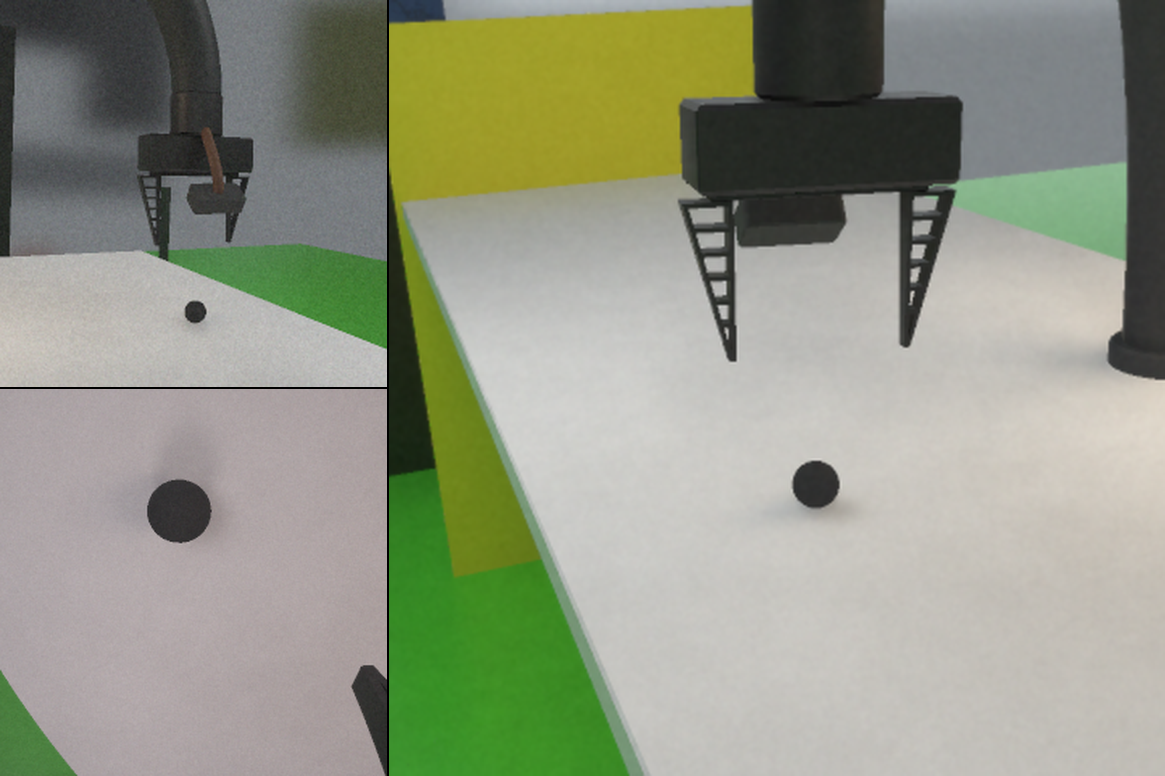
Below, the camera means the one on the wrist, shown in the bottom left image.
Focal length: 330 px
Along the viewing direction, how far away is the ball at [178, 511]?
roughly 138 mm

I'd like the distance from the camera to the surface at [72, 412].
roughly 139 mm

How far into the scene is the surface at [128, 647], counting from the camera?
roughly 220 mm

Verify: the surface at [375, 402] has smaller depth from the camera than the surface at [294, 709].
yes

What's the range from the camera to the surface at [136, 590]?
roughly 195 mm

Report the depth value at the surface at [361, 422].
roughly 141 mm

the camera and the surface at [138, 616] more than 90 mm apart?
yes

